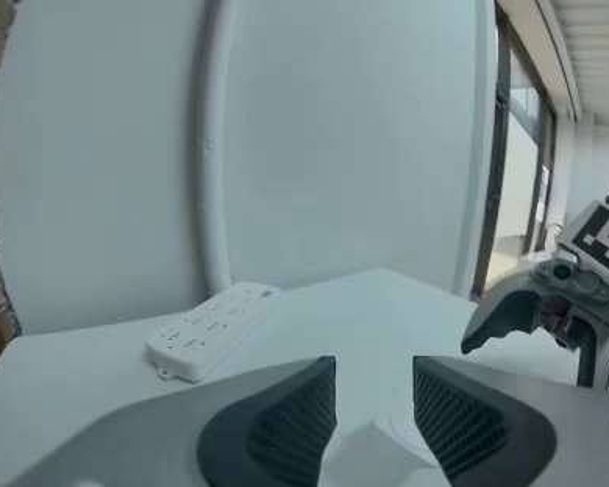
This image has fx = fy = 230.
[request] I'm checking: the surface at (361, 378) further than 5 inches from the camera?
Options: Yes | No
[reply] Yes
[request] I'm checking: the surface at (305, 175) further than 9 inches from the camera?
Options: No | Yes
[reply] Yes
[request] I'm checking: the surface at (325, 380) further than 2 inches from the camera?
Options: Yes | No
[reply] Yes
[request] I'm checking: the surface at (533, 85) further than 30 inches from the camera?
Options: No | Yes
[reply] Yes
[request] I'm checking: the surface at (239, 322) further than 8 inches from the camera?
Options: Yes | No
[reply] Yes
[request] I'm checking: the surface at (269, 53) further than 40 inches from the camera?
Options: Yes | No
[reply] No
